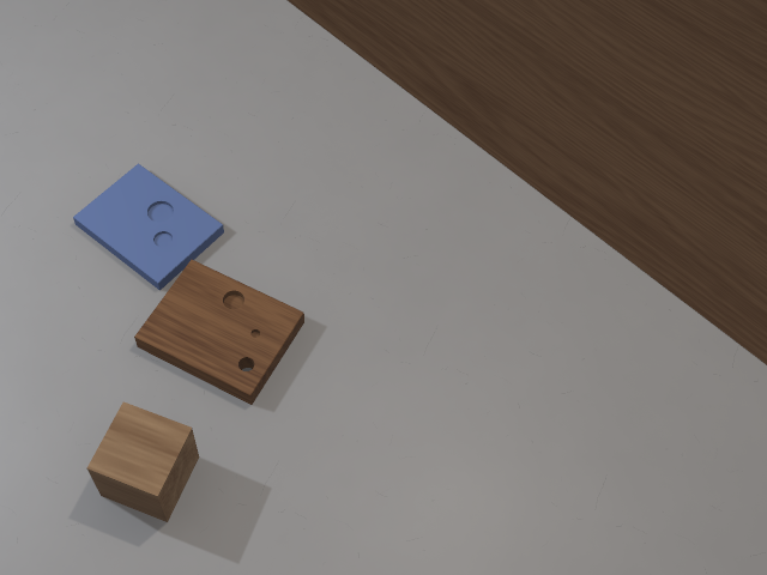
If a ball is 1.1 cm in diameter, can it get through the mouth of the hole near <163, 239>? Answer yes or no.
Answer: Yes
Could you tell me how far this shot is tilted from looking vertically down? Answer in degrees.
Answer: 32
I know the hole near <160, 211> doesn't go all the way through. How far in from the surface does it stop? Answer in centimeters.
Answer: 0.4
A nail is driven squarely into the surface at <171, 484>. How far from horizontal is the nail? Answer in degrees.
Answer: 0
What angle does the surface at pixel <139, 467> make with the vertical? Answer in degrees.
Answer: 90
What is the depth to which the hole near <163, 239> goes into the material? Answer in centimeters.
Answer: 0.3
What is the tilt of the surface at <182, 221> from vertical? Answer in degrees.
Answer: 90
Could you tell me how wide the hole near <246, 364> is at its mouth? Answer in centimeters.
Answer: 1.2
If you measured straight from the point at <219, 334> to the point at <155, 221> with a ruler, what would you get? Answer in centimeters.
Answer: 12.8
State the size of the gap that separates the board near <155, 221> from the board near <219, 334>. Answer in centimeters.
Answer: 0.7
